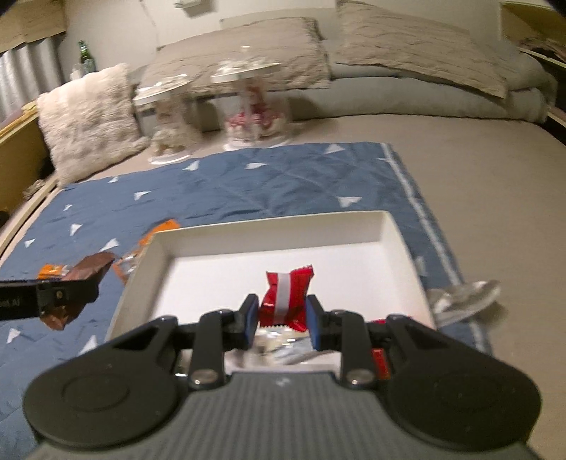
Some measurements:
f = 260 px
- camera-to-pixel (454, 80) distance: 66.0 cm
- pixel (475, 97) distance from viewpoint: 67.8 cm
- pixel (477, 235) z-depth: 34.7 cm
